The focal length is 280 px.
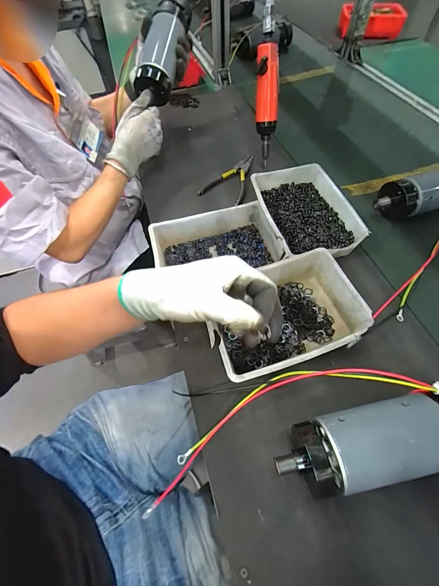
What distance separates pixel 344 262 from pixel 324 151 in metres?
0.43

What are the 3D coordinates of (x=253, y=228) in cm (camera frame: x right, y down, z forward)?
(6.4, -12.1, 51.9)

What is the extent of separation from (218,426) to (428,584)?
233mm

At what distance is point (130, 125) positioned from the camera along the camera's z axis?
502 mm

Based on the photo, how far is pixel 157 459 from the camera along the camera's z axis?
18.80 inches

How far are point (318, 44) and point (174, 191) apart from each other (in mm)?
1003

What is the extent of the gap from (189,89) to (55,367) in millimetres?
1151

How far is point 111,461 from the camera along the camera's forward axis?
45.2 centimetres

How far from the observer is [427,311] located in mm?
433

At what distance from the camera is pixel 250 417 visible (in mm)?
365

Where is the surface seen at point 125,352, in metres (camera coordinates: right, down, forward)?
(-0.408, 0.258, 1.219)

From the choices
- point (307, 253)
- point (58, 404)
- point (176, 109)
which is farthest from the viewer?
point (58, 404)

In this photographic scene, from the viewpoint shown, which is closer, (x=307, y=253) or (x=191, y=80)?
(x=307, y=253)

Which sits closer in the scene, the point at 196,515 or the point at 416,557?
the point at 416,557

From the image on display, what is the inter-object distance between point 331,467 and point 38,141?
1.961ft

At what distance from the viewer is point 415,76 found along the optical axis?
3.576 feet

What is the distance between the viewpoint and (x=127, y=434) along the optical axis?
0.47 metres

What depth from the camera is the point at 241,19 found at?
1304 millimetres

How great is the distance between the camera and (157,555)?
1.312 ft

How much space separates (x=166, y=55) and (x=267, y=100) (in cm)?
21.3

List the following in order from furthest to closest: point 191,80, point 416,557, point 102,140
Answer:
1. point 191,80
2. point 102,140
3. point 416,557

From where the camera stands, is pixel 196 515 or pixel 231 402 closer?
pixel 231 402

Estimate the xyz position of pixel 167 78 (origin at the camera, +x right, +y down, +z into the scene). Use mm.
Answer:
(-100, -416, 522)
